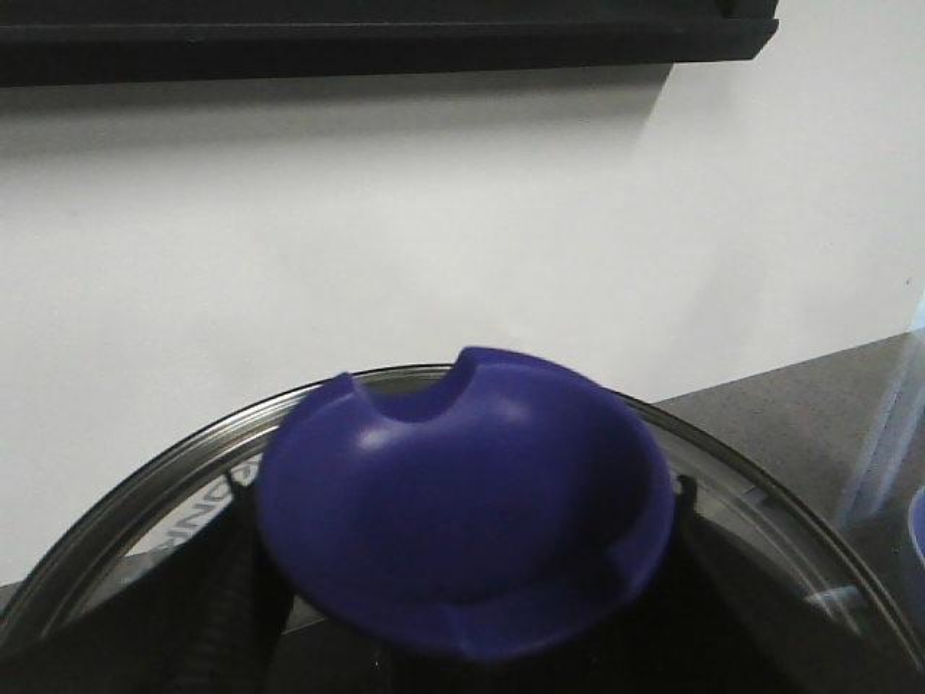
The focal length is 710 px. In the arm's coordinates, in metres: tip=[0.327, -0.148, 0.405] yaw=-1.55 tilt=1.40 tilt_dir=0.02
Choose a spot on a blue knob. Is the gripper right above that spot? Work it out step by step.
Blue knob: pixel (473, 516)
Where the gripper would land: (460, 521)
Gap right in the image ~ 0.002 m
Gap up in the image ~ -0.008 m
Image right, in the arm's axes = (cos(yaw), sin(yaw)) = (cos(-1.55), sin(-1.55)) = (0.021, -1.000)
Image up, in the arm's axes = (-sin(yaw), cos(yaw)) = (1.000, 0.021)
Move = gap right * image right + gap up * image up = 0.002 * (0.021, -1.000) + (-0.008) * (1.000, 0.021) = (-0.008, -0.002) m
New position = tip + move = (0.327, -0.148) + (-0.008, -0.002) = (0.319, -0.150) m
Distance to move = sqrt((-0.008)**2 + (-0.002)**2) = 0.008 m
Lined up (within 0.02 m)? 0.008 < 0.02, so yes
